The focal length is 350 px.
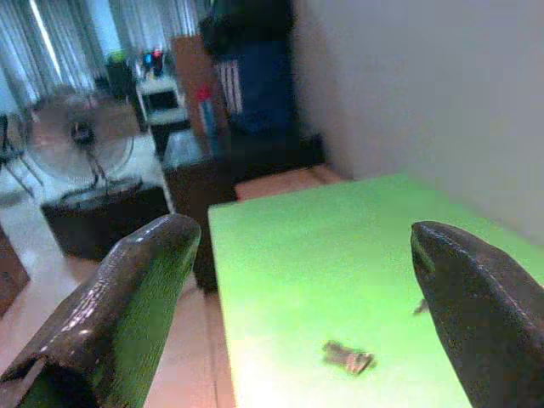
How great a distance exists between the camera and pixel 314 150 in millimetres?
1089

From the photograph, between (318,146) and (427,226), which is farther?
(318,146)

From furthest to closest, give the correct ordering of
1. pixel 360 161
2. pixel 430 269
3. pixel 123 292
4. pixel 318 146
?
pixel 318 146
pixel 360 161
pixel 430 269
pixel 123 292

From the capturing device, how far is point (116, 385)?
0.064 m

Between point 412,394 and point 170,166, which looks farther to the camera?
point 170,166

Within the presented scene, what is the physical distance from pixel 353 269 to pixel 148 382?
43.5cm

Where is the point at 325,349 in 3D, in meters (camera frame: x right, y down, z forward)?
(0.054, 0.158, 0.372)

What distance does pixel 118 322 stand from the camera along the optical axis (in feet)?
0.205

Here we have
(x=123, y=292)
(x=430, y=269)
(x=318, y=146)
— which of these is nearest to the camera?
(x=123, y=292)

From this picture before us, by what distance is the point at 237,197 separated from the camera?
107.1 centimetres

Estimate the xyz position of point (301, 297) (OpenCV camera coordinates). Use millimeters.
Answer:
(33, 122, 446)

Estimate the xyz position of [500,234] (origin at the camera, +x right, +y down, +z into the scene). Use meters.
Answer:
(0.335, 0.046, 0.512)

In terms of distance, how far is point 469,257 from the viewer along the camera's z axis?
7.5 centimetres

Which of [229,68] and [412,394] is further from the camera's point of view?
[229,68]

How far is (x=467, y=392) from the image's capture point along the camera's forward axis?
0.244ft

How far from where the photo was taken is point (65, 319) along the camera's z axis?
2.37 inches

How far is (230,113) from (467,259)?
1.237 meters

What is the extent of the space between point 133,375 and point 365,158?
85.7 cm

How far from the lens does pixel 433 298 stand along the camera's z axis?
0.088 meters

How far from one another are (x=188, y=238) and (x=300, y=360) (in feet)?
1.038

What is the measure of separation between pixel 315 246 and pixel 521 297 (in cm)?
48.5

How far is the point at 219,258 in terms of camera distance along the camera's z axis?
54.0 cm

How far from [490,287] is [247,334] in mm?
370
